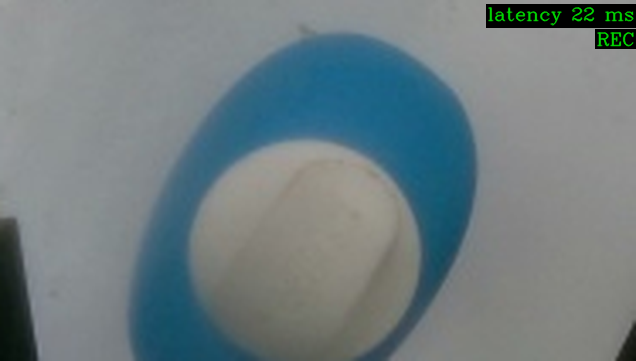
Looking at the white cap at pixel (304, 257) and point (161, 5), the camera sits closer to the white cap at pixel (304, 257).
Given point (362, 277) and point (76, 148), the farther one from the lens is point (76, 148).
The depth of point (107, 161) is 0.290 meters.
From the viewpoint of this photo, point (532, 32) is 0.284 meters away.
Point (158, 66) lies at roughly 0.286 meters from the camera.
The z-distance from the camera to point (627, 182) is 0.290 meters.
